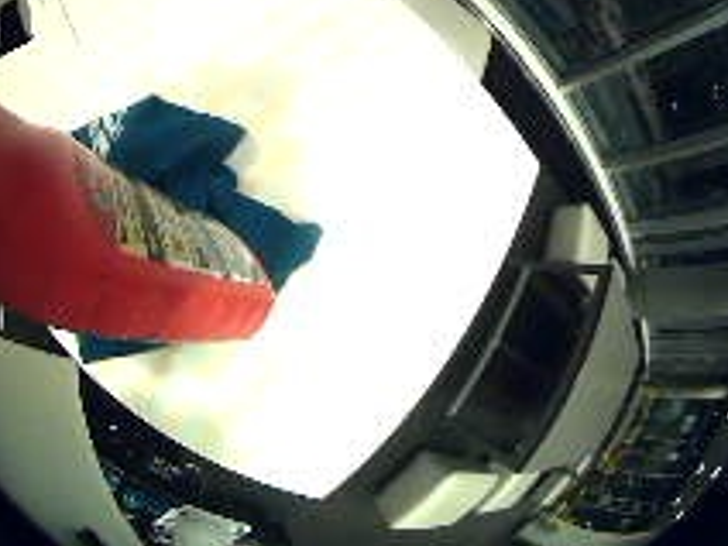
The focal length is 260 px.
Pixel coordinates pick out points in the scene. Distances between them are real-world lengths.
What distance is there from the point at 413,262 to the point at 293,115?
0.32 metres

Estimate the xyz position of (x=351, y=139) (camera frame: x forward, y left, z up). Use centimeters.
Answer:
(38.0, 1.9, 21.4)

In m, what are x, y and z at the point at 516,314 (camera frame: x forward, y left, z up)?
(1.519, -0.923, -0.307)

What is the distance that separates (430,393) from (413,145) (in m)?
1.30

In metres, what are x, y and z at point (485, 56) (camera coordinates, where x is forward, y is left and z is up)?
(0.850, -0.606, 0.955)

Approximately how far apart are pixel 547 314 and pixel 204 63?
214.8 centimetres

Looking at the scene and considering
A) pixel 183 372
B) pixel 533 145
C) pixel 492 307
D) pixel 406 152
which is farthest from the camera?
pixel 533 145

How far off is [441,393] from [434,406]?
3.32 inches

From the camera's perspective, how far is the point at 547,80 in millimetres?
1163

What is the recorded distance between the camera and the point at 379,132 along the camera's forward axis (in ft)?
1.31

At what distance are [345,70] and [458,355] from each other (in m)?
1.42

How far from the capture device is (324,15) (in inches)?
12.25

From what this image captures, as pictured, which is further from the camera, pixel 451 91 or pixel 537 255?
pixel 537 255

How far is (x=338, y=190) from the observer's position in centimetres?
38.5

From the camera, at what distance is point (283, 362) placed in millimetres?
391

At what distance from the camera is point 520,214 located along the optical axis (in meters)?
0.56

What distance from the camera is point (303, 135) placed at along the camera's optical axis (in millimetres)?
348

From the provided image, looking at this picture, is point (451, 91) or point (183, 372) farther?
point (451, 91)

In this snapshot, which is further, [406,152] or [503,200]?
[503,200]

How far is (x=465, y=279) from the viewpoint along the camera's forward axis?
0.50 metres

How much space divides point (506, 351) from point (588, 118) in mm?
1901

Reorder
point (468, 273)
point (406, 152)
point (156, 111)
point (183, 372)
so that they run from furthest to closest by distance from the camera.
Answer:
point (468, 273) → point (406, 152) → point (183, 372) → point (156, 111)

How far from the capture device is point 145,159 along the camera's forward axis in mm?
224
